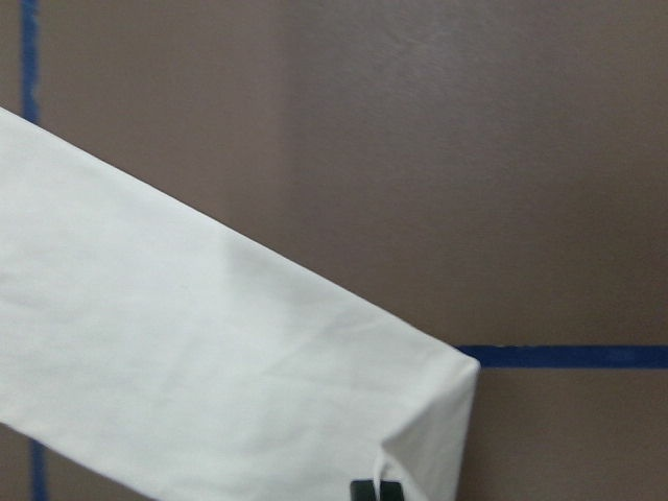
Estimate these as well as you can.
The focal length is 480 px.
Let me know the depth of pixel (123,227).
About 24.1 cm from the camera.

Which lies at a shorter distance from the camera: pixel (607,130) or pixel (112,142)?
The closer one is pixel (607,130).

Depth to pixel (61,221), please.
Roughly 24.7 cm from the viewpoint.

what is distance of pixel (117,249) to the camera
24.1 cm, roughly.

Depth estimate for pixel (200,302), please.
Maybe 23.3 cm.

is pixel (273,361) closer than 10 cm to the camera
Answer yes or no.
No

